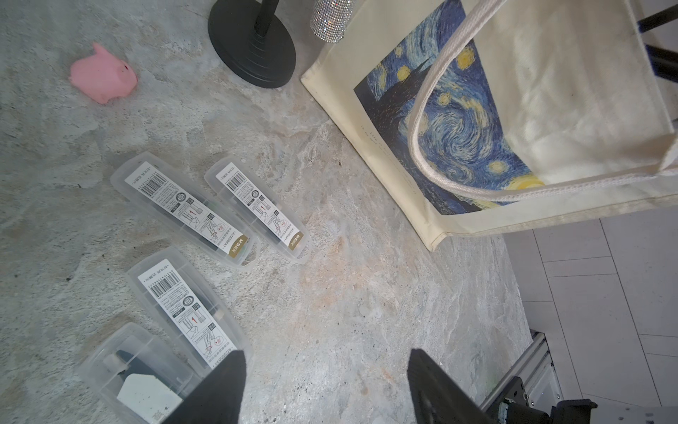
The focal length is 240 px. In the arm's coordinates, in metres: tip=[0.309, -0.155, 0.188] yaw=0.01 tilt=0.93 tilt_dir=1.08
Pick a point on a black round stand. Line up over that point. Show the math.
Black round stand: at (250, 37)
Going straight down, the gripper lands at: (235, 326)
Gap right in the image ≈ -0.022 m (measured parallel to the ground, though from here the point appears right of the landing spot)
Gap up in the image ≈ 0.317 m
Image right, in the arm's axes = (cos(yaw), sin(yaw)) = (cos(0.01), sin(0.01)) = (1.000, 0.010)
Image up, in the arm's axes = (-sin(yaw), cos(yaw)) = (-0.010, 1.000)
Move = gap right · image right + gap up · image up = -0.022 · (1.000, 0.010) + 0.317 · (-0.010, 1.000) = (-0.025, 0.317) m
Goal = tip + move = (0.309, -0.155) + (-0.025, 0.317) = (0.284, 0.162) m
Length of the move = √((-0.025)² + 0.317²) = 0.318 m
Lined up already (within 0.02 m)? 0.318 ≥ 0.02, so no
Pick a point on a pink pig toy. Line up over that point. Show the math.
Pink pig toy: at (102, 75)
Going straight down, the gripper lands at: (235, 326)
Gap right in the image ≈ -0.134 m
Gap up in the image ≈ 0.192 m
Image right, in the arm's axes = (cos(yaw), sin(yaw)) = (cos(0.01), sin(0.01)) = (1.000, 0.010)
Image up, in the arm's axes = (-sin(yaw), cos(yaw)) = (-0.010, 1.000)
Move = gap right · image right + gap up · image up = -0.134 · (1.000, 0.010) + 0.192 · (-0.010, 1.000) = (-0.136, 0.191) m
Goal = tip + move = (0.309, -0.155) + (-0.136, 0.191) = (0.173, 0.036) m
Length of the move = √((-0.136)² + 0.191²) = 0.234 m
Lined up already (within 0.02 m)? 0.234 ≥ 0.02, so no
